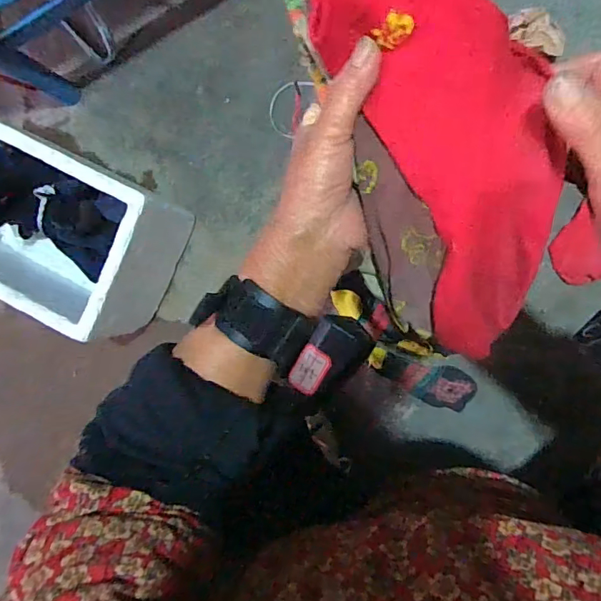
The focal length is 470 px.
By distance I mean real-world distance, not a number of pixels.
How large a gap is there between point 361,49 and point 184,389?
0.22 meters

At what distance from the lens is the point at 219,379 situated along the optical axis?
28.7cm

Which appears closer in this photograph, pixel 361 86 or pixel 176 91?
pixel 361 86

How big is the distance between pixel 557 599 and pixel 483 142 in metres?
0.23

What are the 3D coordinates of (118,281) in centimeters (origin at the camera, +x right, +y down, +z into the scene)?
(-20.9, -2.2, 56.0)

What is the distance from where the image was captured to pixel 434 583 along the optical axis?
219 millimetres

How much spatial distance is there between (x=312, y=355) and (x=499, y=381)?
0.41 meters

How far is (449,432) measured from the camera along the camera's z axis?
2.035 feet

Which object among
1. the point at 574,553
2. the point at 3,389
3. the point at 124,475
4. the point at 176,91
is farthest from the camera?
the point at 3,389

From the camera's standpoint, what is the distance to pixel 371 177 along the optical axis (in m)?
0.28

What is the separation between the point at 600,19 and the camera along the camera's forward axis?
55.3cm

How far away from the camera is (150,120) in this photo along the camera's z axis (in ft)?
2.22

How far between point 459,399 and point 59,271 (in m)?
0.58

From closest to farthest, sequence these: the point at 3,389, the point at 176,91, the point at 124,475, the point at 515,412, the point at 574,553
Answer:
the point at 574,553, the point at 124,475, the point at 515,412, the point at 176,91, the point at 3,389

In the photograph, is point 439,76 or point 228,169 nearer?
point 439,76

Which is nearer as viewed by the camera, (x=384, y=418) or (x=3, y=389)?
(x=384, y=418)

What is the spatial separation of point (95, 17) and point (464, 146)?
0.62 meters

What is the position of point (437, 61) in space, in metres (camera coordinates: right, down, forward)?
(0.073, -0.127, 0.251)

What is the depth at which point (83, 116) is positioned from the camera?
706 mm

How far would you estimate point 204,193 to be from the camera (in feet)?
2.19

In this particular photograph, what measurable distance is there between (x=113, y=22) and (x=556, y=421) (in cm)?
80.4

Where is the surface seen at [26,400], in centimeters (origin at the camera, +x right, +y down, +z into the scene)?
(-43.5, 15.9, 77.3)

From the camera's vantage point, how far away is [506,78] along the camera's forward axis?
24.5cm
